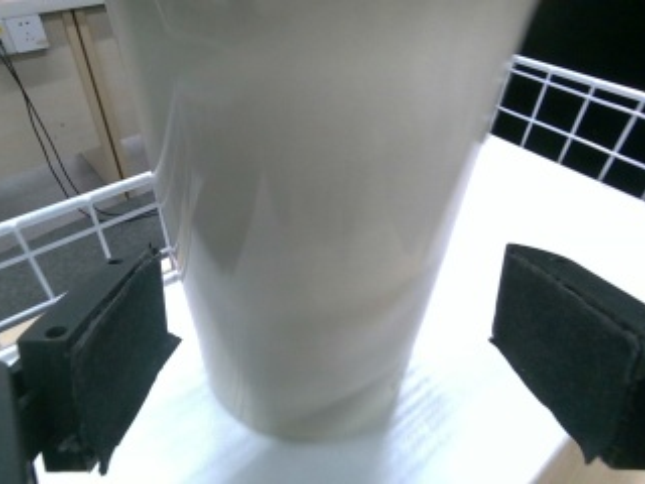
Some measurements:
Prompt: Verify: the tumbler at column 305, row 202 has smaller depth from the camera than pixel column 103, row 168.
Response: yes

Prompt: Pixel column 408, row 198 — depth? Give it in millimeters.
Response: roughly 91 millimeters

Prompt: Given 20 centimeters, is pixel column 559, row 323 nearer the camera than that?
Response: yes

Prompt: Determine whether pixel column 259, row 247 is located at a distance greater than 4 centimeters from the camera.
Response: yes

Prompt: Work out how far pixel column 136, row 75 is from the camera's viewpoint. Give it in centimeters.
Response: roughly 8.2 centimeters

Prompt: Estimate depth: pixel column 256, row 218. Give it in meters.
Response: roughly 0.087 meters

